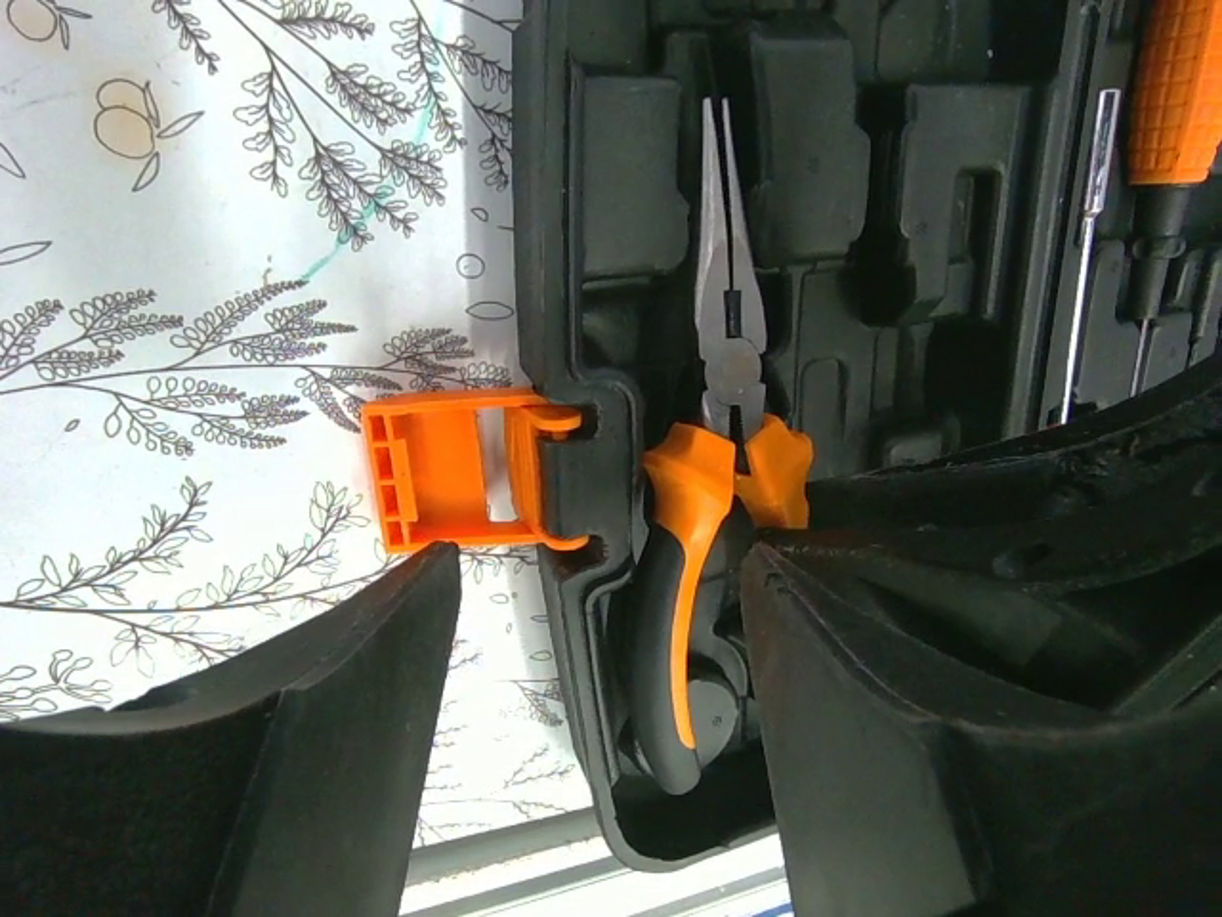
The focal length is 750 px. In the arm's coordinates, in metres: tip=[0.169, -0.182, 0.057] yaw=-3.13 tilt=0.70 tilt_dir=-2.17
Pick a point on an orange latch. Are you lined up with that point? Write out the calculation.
Orange latch: pixel (459, 478)
Where the gripper would land if lowered vertically: (562, 528)
Offset right in the picture ~ -0.016 m
Offset up in the picture ~ 0.007 m
Picture right, in the arm's axes = (cos(yaw), sin(yaw)) = (cos(-3.13), sin(-3.13)) = (-1.000, -0.012)
Picture up, in the arm's axes = (-sin(yaw), cos(yaw)) = (0.012, -1.000)
Move = offset right * picture right + offset up * picture up = -0.016 * (-1.000, -0.012) + 0.007 * (0.012, -1.000) = (0.016, -0.007) m
Target = tip + move = (0.169, -0.182) + (0.016, -0.007) = (0.185, -0.189) m
Distance to move = sqrt(0.016**2 + (-0.007)**2) = 0.017 m
Lined up (within 0.02 m)? 0.017 < 0.02, so yes
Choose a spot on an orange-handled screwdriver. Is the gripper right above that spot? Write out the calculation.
Orange-handled screwdriver: pixel (1169, 96)
Where the gripper would land if lowered vertically: (562, 528)
Offset right in the picture ~ 0.198 m
Offset up in the picture ~ 0.101 m
Picture right, in the arm's axes = (cos(yaw), sin(yaw)) = (cos(-3.13), sin(-3.13)) = (-1.000, -0.012)
Picture up, in the arm's axes = (-sin(yaw), cos(yaw)) = (0.012, -1.000)
Move = offset right * picture right + offset up * picture up = 0.198 * (-1.000, -0.012) + 0.101 * (0.012, -1.000) = (-0.197, -0.103) m
Target = tip + move = (0.169, -0.182) + (-0.197, -0.103) = (-0.028, -0.285) m
Distance to move = sqrt((-0.197)**2 + (-0.103)**2) = 0.222 m
Lined up (within 0.02 m)? 0.222 >= 0.02, so no
